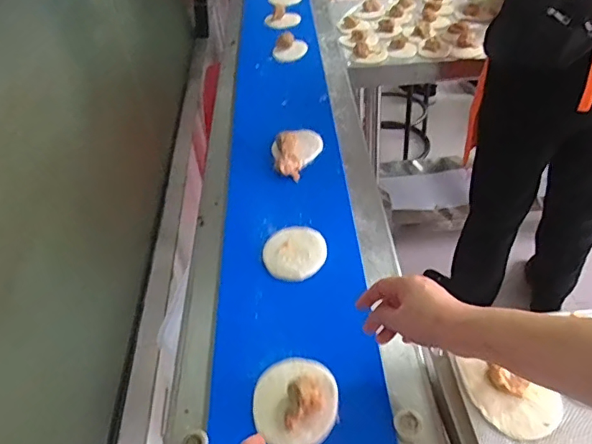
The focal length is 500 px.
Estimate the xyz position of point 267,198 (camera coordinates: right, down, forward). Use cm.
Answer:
(-4.6, -3.8, 82.4)

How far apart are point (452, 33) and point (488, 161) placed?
1.207ft

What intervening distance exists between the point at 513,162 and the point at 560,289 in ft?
1.838

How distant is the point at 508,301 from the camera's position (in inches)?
67.81

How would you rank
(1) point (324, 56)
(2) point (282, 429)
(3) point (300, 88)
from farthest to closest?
1. (1) point (324, 56)
2. (3) point (300, 88)
3. (2) point (282, 429)

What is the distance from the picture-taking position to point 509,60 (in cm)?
110.7

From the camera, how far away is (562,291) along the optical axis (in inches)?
63.14

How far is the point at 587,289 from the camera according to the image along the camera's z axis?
1.809m

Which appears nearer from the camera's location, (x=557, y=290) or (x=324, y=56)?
(x=324, y=56)

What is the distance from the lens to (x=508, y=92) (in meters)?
1.175

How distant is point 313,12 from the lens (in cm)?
141.8

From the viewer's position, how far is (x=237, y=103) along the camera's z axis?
107.3cm

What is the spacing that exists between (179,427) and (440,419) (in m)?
0.283

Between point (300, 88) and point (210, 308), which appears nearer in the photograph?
point (210, 308)

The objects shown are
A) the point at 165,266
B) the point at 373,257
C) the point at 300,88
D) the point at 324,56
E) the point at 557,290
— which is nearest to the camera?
the point at 373,257

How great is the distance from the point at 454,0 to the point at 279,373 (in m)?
1.456

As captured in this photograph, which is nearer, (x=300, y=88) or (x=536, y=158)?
(x=300, y=88)

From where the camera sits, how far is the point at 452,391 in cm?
52.9

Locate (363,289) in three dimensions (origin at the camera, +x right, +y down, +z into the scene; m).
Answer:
(0.091, 0.091, 0.677)

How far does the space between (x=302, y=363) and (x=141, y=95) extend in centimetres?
128.5

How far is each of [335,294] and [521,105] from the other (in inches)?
31.45

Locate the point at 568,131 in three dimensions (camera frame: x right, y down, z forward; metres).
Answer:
(0.649, -0.216, 1.185)

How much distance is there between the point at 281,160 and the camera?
0.868m
